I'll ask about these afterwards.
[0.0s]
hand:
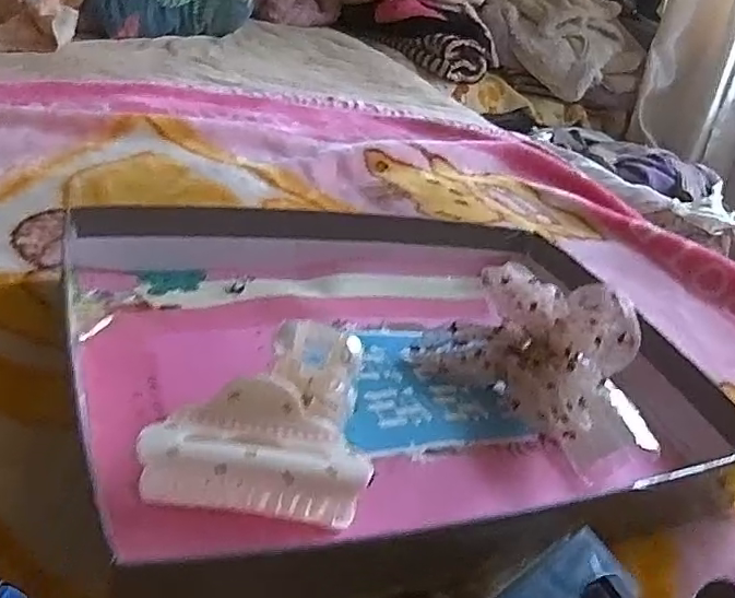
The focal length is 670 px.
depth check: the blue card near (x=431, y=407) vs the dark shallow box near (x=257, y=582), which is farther blue card
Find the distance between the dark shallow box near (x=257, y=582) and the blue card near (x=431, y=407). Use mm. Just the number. 148
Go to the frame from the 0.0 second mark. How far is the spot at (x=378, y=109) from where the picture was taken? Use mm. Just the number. 847
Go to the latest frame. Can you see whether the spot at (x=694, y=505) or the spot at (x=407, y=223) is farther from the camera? spot at (x=407, y=223)
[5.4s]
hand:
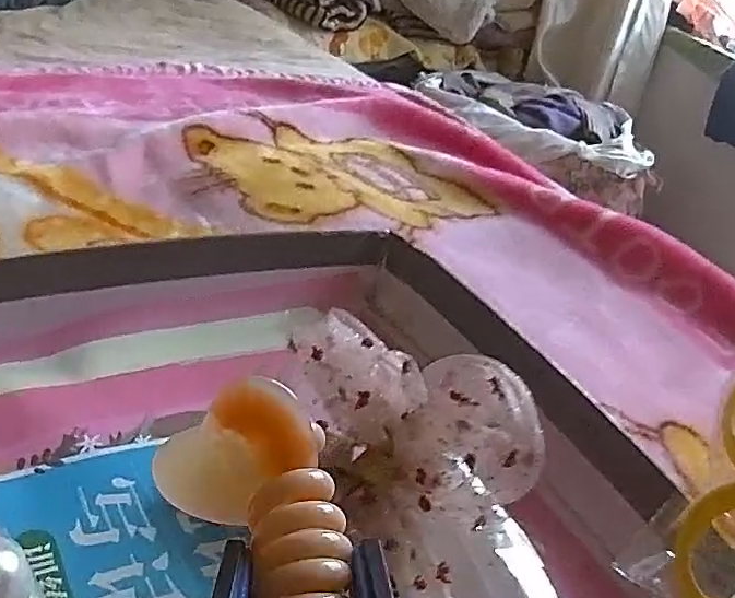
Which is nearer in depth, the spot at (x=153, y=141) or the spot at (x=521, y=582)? spot at (x=521, y=582)
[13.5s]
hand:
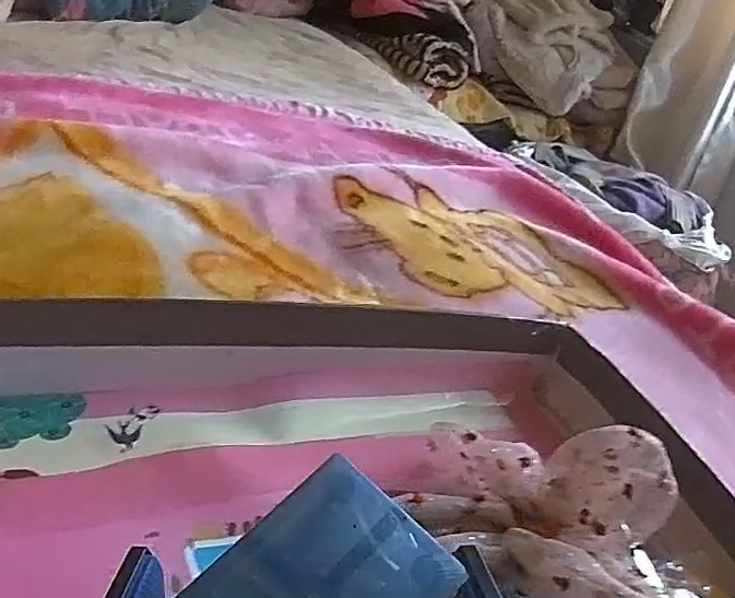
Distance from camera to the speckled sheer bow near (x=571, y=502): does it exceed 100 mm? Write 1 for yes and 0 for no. 1
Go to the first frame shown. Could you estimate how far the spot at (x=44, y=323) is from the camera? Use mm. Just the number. 287
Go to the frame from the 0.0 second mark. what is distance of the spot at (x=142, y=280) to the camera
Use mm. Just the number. 340
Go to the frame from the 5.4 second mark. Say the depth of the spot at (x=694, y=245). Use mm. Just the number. 1589
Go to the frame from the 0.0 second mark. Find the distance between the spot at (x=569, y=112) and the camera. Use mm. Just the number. 1775
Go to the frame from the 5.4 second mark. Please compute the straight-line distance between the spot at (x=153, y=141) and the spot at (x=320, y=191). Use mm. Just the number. 130
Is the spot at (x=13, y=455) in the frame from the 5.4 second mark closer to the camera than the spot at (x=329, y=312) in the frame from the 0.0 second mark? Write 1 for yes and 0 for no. 1
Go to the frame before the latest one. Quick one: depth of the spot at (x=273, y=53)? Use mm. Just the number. 884
